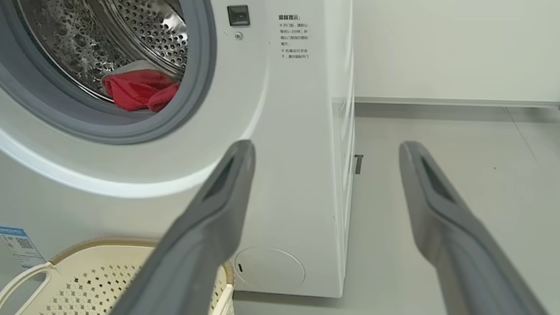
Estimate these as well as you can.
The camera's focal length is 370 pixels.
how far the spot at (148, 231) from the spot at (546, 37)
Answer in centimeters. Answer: Approximately 90.1 centimeters
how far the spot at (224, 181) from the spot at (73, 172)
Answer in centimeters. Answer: Approximately 50.6 centimeters
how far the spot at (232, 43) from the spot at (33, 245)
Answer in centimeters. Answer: Approximately 48.0 centimeters
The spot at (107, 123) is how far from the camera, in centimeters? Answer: Approximately 47.2 centimeters
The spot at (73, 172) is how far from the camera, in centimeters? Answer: Approximately 52.2 centimeters
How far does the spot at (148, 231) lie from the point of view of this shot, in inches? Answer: Approximately 21.1 inches
